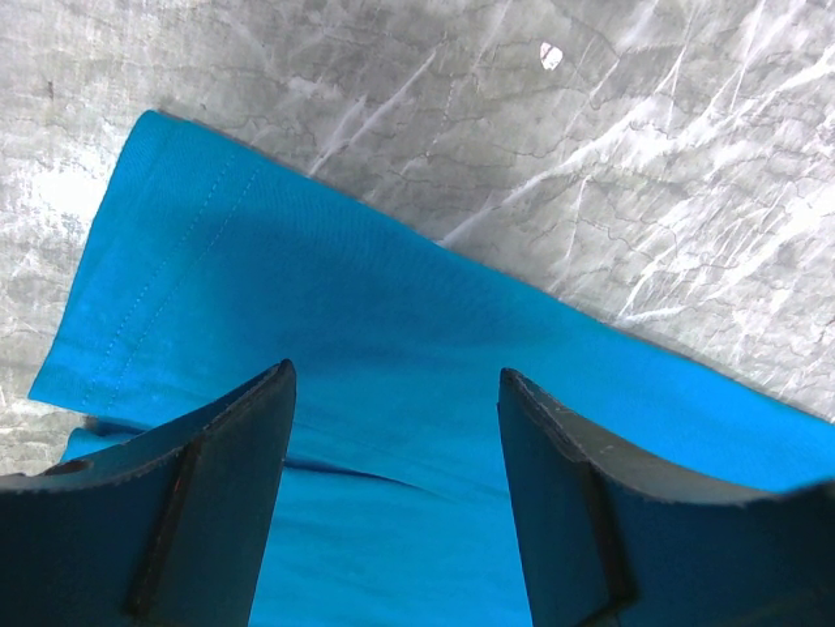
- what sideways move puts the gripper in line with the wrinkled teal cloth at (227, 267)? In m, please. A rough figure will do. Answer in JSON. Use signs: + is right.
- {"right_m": -0.05}
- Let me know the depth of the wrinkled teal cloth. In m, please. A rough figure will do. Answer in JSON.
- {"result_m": 0.15}
